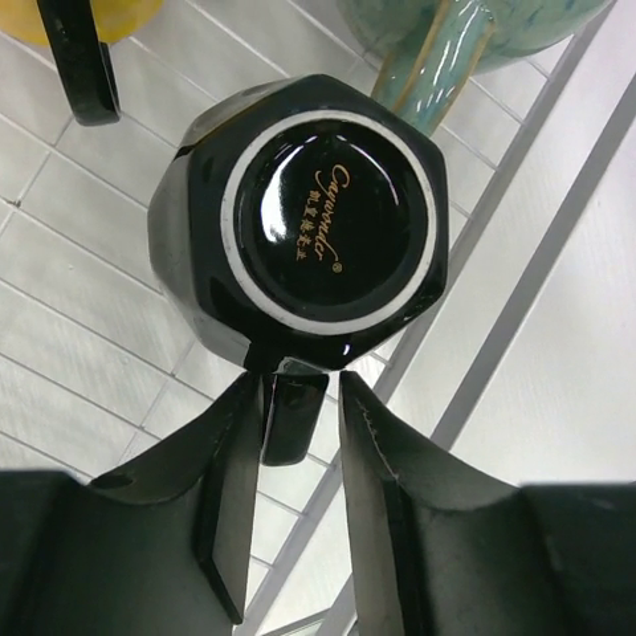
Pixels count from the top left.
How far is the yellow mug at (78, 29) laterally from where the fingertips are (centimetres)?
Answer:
Centering the tool tip on the yellow mug at (78, 29) calls for a sideways translation of 6.1 centimetres to the left.
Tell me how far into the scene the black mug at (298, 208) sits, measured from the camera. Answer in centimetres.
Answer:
The black mug at (298, 208) lies at roughly 10.6 centimetres from the camera.
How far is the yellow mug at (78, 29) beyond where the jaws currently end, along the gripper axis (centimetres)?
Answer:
Projected onto the approach axis, the distance from the fingertips to the yellow mug at (78, 29) comes to 6.8 centimetres.
